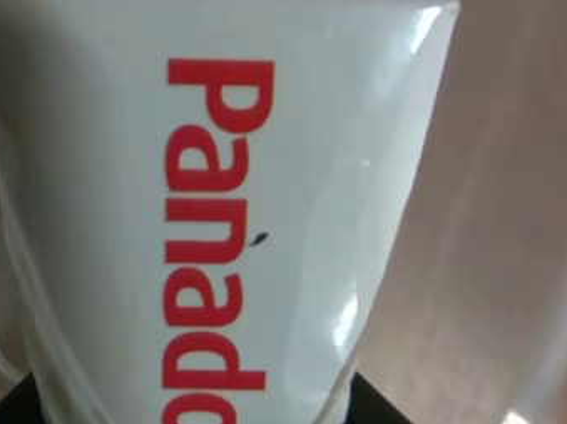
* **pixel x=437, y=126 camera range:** 18.0 cm
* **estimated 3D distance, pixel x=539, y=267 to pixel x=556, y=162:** 4.0 cm
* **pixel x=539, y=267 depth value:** 20.8 cm
